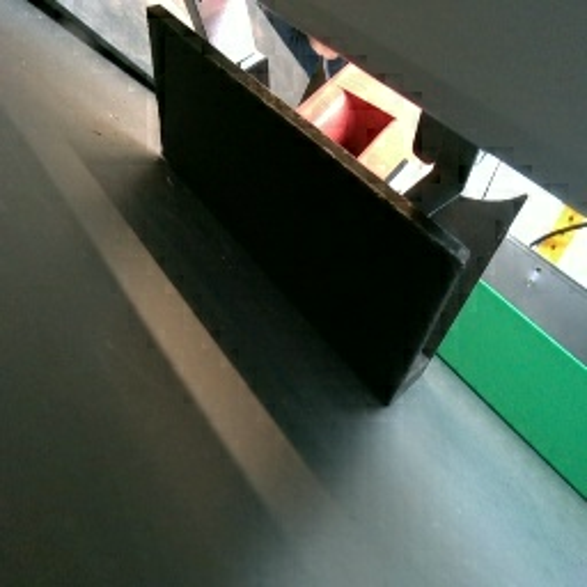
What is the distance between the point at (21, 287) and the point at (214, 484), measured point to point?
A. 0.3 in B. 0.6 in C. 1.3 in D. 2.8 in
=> C
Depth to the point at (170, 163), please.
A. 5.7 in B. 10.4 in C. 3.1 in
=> A
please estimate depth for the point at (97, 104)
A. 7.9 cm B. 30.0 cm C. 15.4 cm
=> C
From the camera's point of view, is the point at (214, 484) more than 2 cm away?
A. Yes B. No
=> A
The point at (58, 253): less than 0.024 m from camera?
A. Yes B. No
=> B
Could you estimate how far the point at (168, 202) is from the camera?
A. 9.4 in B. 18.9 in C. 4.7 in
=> C
